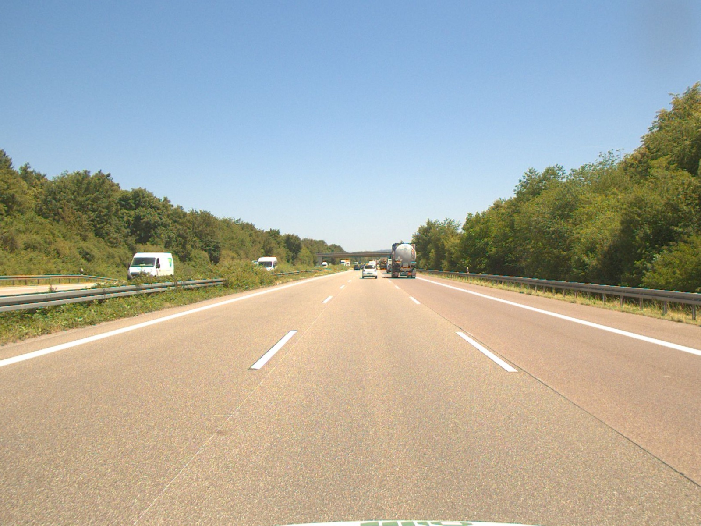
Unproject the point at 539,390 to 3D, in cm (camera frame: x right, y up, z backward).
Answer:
(232, -150, -863)

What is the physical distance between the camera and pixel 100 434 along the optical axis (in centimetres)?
646

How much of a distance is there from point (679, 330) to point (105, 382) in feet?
43.7

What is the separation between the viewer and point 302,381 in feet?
30.5

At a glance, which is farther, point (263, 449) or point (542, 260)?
point (542, 260)

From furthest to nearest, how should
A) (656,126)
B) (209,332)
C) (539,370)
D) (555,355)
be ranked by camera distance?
(656,126)
(209,332)
(555,355)
(539,370)

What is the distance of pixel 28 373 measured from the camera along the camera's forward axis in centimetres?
1005

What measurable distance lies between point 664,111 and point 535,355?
52.9 meters

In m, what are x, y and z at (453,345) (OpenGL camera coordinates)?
(1.98, -1.50, -13.51)

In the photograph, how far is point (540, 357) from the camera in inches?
457

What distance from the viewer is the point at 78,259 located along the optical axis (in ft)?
248

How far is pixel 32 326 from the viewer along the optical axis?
51.4 feet

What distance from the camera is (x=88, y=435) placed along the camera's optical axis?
6.44 m

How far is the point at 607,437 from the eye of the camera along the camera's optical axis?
6232mm

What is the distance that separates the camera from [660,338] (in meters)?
14.8

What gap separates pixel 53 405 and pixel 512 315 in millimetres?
15437

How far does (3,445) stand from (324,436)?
2.72 metres

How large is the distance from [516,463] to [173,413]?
3.58 meters

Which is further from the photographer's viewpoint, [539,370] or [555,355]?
[555,355]

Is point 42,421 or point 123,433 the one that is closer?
point 123,433

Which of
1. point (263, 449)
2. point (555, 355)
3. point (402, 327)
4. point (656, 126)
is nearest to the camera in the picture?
point (263, 449)

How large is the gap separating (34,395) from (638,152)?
2256 inches

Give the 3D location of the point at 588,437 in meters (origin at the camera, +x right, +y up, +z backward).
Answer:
(2.13, -1.49, -6.25)
